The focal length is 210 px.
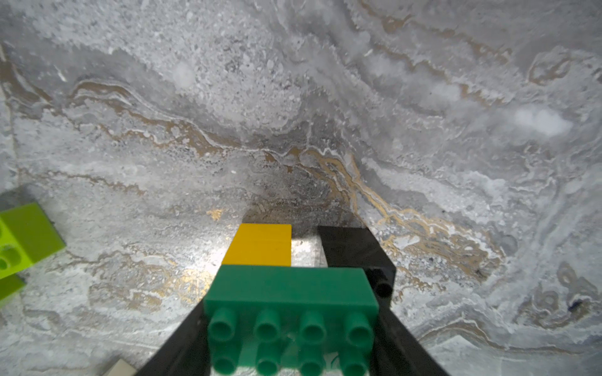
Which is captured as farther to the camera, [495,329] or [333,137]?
[495,329]

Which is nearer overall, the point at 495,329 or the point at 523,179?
the point at 523,179

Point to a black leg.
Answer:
[355,251]

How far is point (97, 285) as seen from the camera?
129mm

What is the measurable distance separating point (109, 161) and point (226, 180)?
2.42 inches

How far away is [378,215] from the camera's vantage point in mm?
120

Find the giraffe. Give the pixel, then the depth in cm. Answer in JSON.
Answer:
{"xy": [290, 286], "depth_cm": 7.3}

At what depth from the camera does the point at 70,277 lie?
0.127 meters

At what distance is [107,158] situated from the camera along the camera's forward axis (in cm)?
11.0

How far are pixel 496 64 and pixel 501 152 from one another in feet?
0.136

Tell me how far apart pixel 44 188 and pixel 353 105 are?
169 mm

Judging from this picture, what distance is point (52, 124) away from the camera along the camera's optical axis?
4.14 inches

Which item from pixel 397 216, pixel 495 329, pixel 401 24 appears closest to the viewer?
pixel 401 24

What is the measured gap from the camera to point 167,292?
13.1 centimetres

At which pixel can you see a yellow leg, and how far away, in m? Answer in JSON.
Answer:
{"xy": [260, 243], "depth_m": 0.100}

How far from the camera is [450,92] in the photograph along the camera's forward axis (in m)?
0.104

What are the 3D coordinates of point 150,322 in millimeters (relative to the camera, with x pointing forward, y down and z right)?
(136, 84, -91)

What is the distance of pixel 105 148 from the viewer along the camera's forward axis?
10.8cm

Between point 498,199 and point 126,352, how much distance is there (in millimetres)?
251

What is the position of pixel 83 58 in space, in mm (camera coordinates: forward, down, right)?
(98, -55, -97)
